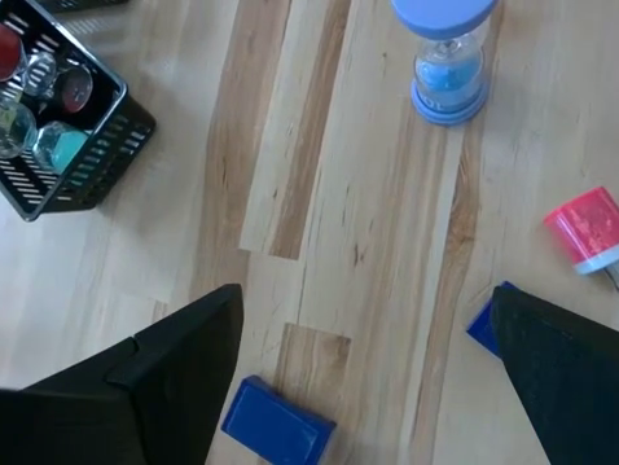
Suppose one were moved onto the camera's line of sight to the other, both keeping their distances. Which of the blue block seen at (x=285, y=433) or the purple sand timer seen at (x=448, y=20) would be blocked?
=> The blue block.
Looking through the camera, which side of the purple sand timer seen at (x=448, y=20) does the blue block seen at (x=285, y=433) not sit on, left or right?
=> Right.
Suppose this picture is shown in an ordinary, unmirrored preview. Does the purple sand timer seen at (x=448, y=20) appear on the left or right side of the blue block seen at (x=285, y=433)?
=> Right.
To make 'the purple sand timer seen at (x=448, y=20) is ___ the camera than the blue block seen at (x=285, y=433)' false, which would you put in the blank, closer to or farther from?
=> Farther from.
